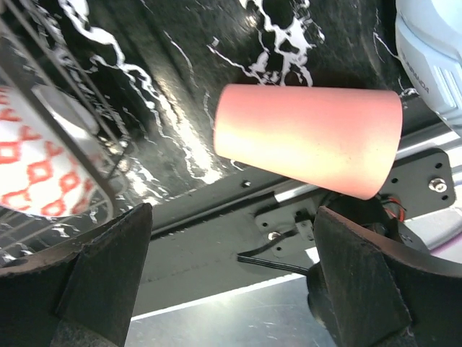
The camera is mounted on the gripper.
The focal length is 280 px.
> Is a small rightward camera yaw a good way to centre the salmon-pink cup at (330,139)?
Yes
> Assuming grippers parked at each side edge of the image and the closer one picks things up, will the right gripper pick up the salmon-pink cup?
Yes
